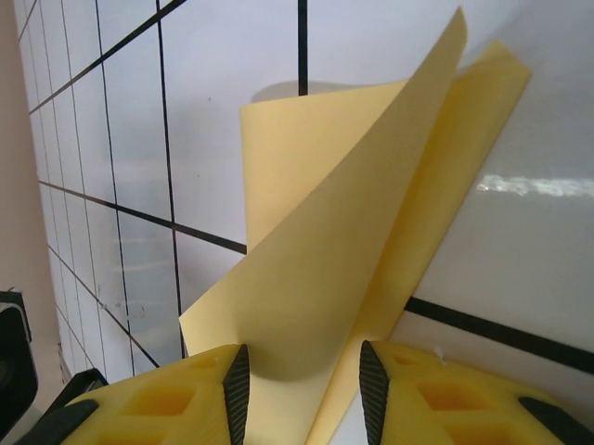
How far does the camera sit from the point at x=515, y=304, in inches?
2.8 inches.
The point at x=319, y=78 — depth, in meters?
0.100 meters.
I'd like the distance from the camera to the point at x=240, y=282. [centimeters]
10.3 centimeters.
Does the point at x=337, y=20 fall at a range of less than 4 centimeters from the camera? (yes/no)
No.
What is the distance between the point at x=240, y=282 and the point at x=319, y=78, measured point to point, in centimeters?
6.1 centimeters.
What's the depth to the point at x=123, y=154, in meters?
0.235 meters.
